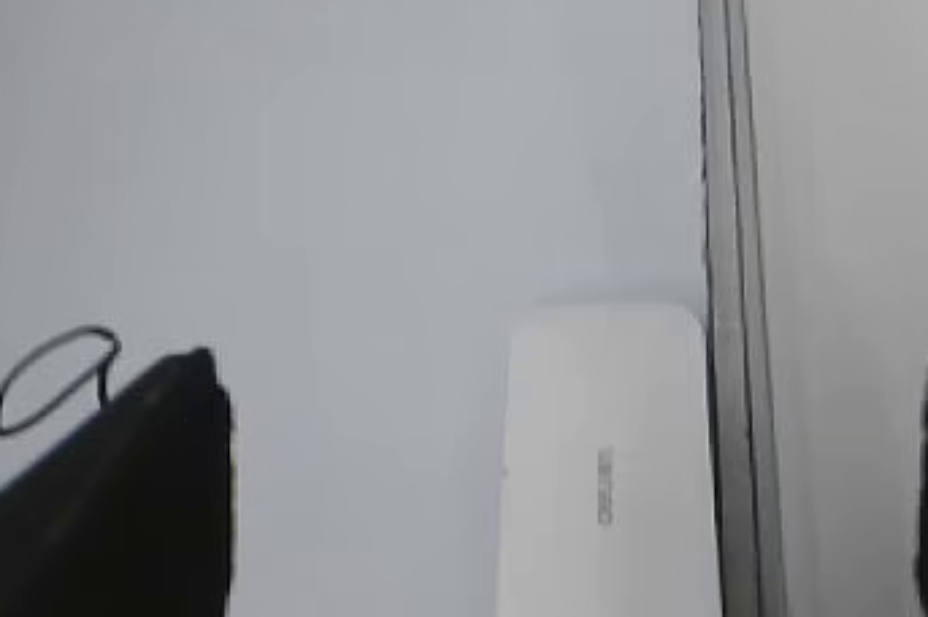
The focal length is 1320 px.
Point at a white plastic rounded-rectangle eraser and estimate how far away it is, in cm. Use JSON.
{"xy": [610, 558], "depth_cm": 37.4}
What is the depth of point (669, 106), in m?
0.492
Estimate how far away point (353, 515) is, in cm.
41.0
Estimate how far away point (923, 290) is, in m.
0.439
